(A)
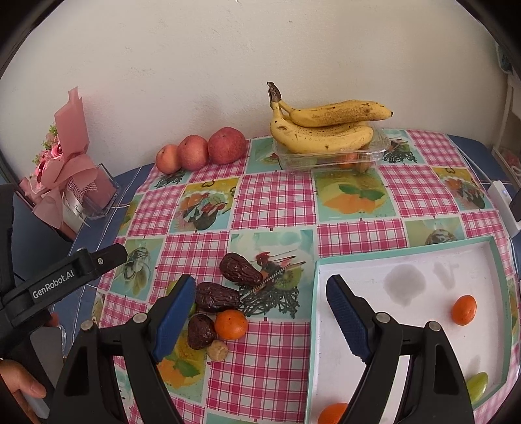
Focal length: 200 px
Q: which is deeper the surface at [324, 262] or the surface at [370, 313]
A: The surface at [324, 262]
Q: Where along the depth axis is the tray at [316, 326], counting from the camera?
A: ~0.180 m
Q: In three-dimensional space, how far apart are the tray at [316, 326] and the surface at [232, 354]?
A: ~0.100 m
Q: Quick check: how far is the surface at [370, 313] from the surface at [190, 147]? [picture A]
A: ~0.402 m
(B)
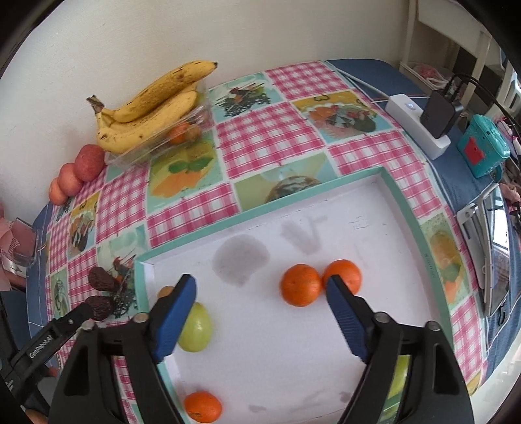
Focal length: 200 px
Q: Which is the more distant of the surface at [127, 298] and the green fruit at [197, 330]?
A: The surface at [127, 298]
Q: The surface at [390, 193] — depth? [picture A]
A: ~0.247 m
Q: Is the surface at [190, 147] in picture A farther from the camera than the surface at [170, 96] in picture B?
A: Yes
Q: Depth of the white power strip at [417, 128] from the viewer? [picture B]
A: ~0.191 m
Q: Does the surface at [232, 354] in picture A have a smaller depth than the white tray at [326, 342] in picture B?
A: No
